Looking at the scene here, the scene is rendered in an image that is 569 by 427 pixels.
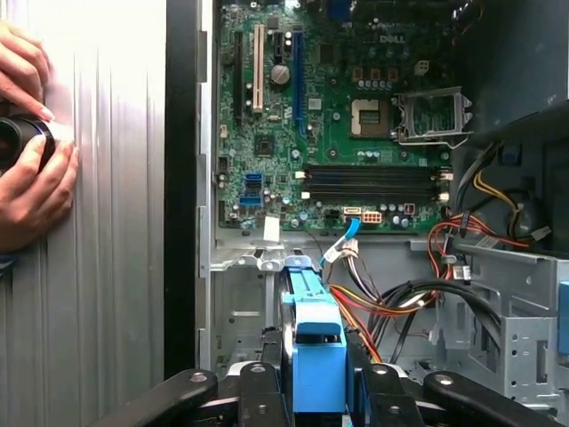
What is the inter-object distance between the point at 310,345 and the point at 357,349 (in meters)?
0.018

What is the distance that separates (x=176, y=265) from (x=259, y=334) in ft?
0.667

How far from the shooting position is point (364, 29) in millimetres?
367

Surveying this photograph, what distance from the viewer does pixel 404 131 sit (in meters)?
0.364

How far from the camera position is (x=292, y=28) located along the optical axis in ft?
1.204

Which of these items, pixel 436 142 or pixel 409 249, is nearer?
pixel 436 142

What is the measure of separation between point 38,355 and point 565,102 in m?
0.535

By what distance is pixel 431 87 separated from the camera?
1.204ft

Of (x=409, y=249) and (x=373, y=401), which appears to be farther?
(x=409, y=249)

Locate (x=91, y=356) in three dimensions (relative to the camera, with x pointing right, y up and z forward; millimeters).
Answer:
(-214, -153, 385)

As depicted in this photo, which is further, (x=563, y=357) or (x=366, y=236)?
(x=366, y=236)

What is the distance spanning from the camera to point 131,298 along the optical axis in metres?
0.385

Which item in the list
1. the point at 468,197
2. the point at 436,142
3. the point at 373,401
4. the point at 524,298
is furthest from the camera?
the point at 468,197

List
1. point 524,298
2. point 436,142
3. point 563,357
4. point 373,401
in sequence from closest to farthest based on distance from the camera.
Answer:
1. point 373,401
2. point 563,357
3. point 524,298
4. point 436,142

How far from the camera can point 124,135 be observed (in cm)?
38.3

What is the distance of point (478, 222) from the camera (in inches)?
13.24

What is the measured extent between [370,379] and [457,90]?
13.02 inches

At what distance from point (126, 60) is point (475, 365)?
1.544ft

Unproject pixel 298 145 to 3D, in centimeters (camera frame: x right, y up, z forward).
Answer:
(1.5, 7.6, 36.8)

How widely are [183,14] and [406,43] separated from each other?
0.255 m

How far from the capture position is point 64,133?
14.86 inches

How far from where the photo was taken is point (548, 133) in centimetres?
32.8

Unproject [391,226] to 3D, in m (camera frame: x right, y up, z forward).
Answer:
(0.113, -0.009, 0.371)
